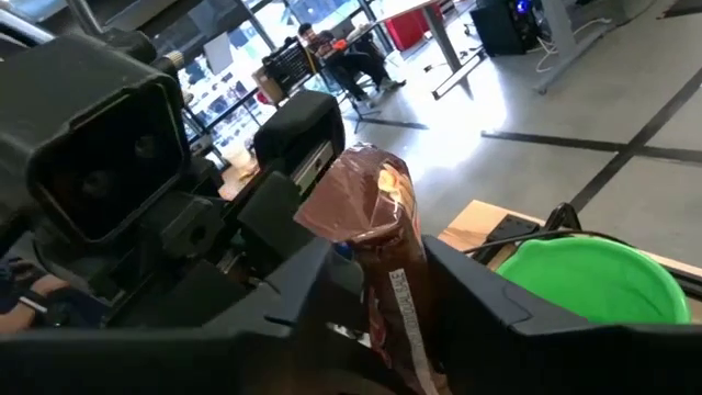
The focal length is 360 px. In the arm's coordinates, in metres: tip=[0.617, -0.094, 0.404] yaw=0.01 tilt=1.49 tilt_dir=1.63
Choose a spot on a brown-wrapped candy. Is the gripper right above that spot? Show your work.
Brown-wrapped candy: pixel (357, 212)
Going straight down, the gripper lands at: (383, 255)
Gap right in the picture: about 0.005 m (measured parallel to the ground, though from here the point appears left of the landing spot)
Gap up in the picture: about -0.011 m (measured parallel to the ground, though from here the point appears above the landing spot)
Picture right, in the arm's axes = (cos(yaw), sin(yaw)) = (cos(0.01), sin(0.01)) = (1.000, 0.010)
Picture up, in the arm's axes = (-sin(yaw), cos(yaw)) = (-0.010, 1.000)
Move = gap right * picture right + gap up * picture up = 0.005 * (1.000, 0.010) + (-0.011) * (-0.010, 1.000) = (0.005, -0.011) m
Target = tip + move = (0.617, -0.094) + (0.005, -0.011) = (0.622, -0.105) m
Distance to move = sqrt(0.005^2 + (-0.011)^2) = 0.012 m
Lined up (within 0.02 m)? 0.012 < 0.02, so yes
